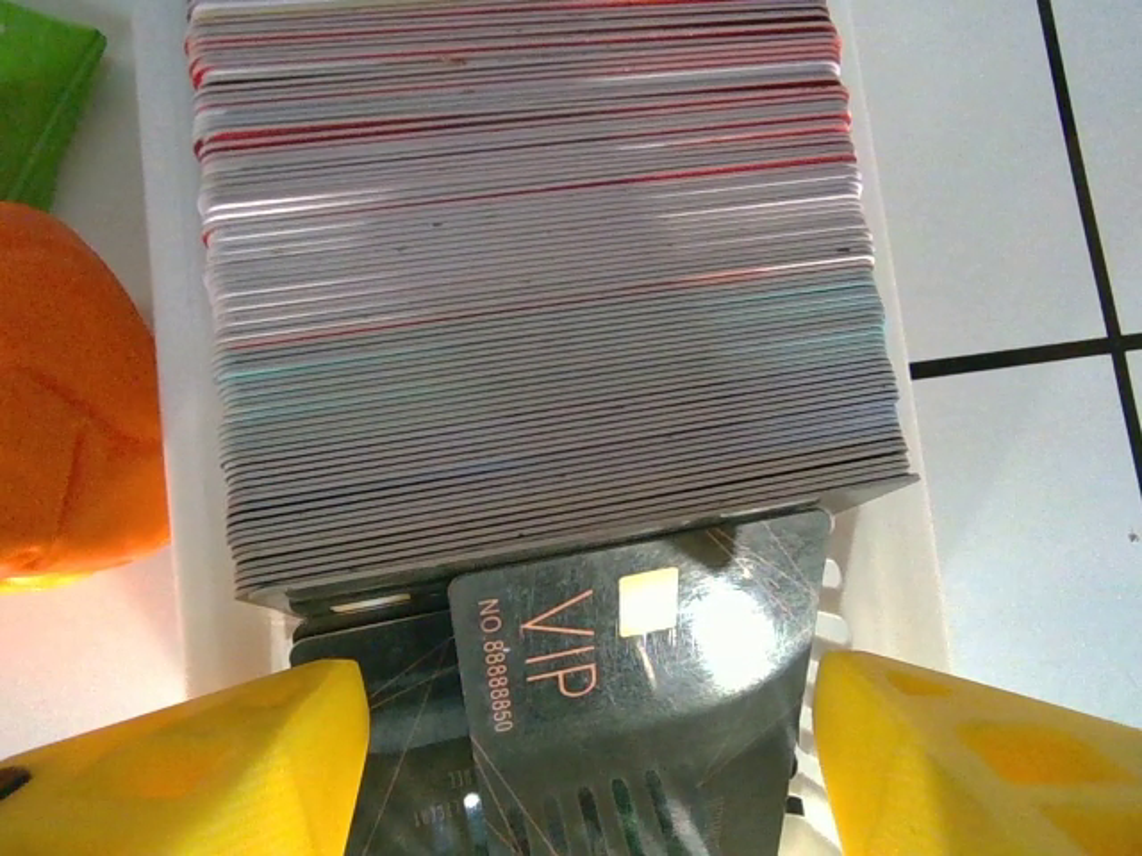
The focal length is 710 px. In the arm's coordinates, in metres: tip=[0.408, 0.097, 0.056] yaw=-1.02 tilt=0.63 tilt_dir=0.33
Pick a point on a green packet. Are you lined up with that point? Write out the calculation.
Green packet: pixel (49, 57)
Spot straight below the gripper: (579, 686)
Offset right in the picture ~ -0.090 m
Offset up in the picture ~ 0.106 m
Picture right, in the arm's axes = (cos(yaw), sin(yaw)) = (cos(-1.02), sin(-1.02)) = (0.523, -0.852)
Picture up, in the arm's axes = (-sin(yaw), cos(yaw)) = (0.852, 0.523)
Move = offset right * picture right + offset up * picture up = -0.090 * (0.523, -0.852) + 0.106 * (0.852, 0.523) = (0.043, 0.132) m
Goal = tip + move = (0.408, 0.097) + (0.043, 0.132) = (0.451, 0.229) m
Length of the move = sqrt(0.043**2 + 0.132**2) = 0.139 m
Lined up (within 0.02 m)? 0.139 >= 0.02, so no
